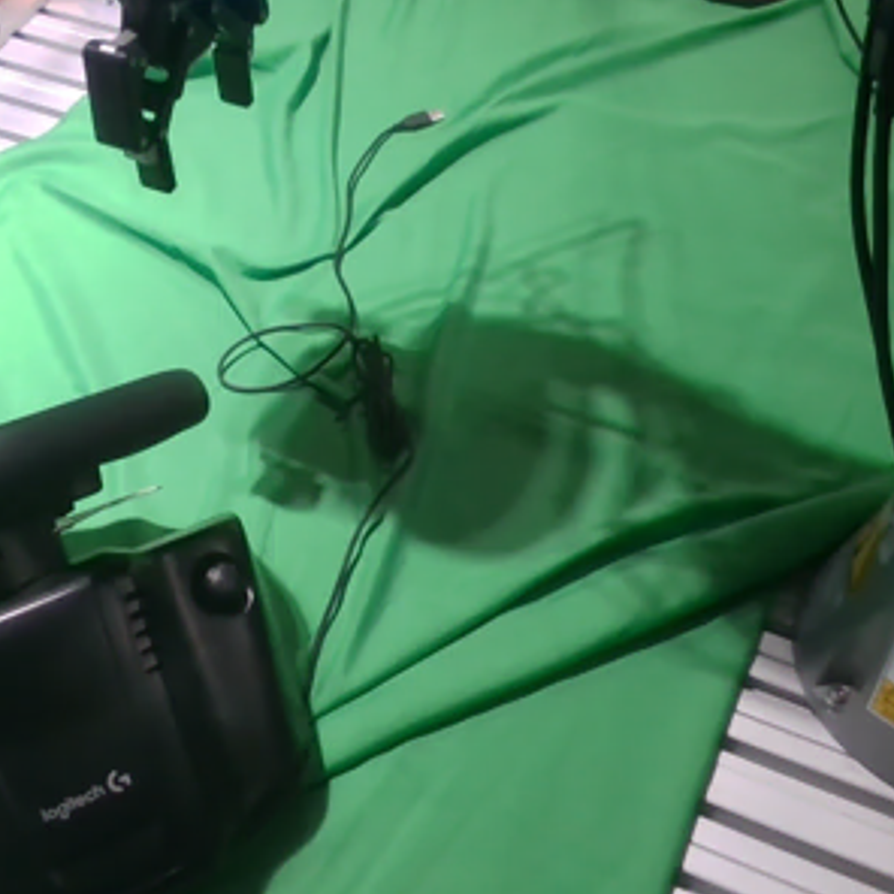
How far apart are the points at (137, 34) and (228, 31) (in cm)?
7.6
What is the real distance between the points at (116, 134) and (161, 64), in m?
0.046
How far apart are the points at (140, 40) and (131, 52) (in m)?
0.021
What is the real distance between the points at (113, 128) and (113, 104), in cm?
1.9
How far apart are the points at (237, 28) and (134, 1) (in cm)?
8.7
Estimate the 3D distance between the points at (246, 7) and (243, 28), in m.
0.033
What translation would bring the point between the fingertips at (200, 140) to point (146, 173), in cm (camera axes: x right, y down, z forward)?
-2.6, 2.8, -4.1
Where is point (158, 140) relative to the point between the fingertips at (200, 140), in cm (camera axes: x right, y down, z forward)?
-1.5, 1.4, -6.5
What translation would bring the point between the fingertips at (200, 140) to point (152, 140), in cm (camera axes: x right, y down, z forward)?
-1.9, 1.4, -6.5
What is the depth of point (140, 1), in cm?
73.1
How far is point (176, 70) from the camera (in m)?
0.761
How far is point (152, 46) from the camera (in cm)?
74.6
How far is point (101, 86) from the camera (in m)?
0.741
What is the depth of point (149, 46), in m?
0.746
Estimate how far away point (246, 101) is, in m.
0.860
